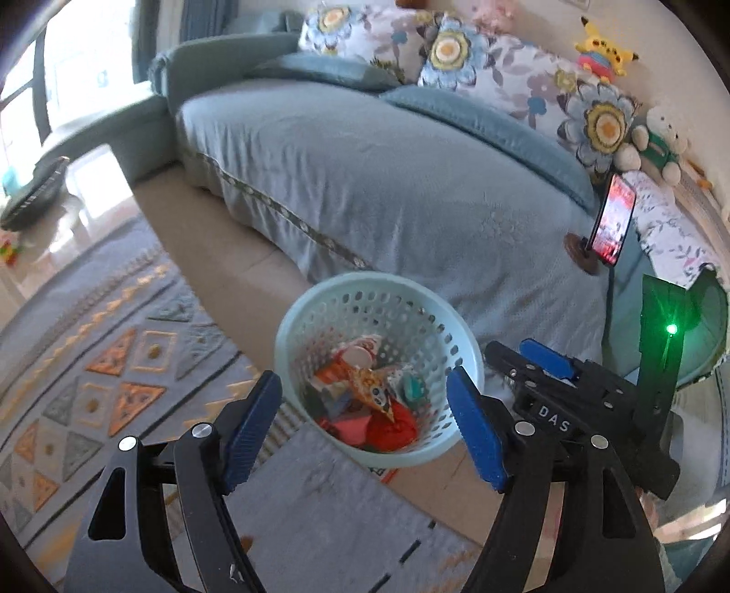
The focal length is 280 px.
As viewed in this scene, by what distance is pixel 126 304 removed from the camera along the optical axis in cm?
23.4

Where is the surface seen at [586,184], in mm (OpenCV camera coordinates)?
(583, -309, 520)

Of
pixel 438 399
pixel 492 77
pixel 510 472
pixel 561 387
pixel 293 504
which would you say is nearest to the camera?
pixel 510 472

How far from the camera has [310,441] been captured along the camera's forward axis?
0.669 feet

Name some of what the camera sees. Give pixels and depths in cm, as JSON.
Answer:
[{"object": "basket", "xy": [319, 314], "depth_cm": 39.5}]

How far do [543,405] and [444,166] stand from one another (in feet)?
1.59

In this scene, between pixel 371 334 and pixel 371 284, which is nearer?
pixel 371 284

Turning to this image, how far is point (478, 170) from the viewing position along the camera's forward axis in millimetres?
498

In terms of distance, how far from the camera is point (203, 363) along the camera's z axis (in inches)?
8.77

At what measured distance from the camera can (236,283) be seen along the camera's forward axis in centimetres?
75.3

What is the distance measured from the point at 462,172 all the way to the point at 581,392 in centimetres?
47.3

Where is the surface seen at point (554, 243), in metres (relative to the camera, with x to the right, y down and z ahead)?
(0.335, -0.104, 0.410)

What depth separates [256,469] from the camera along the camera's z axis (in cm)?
18.1

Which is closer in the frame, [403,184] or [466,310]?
[403,184]

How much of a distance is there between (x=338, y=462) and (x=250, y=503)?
0.08 meters

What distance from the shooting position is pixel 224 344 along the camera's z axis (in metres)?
0.24

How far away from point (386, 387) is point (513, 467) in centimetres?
37.2

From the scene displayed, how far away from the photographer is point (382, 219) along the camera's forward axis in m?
0.50
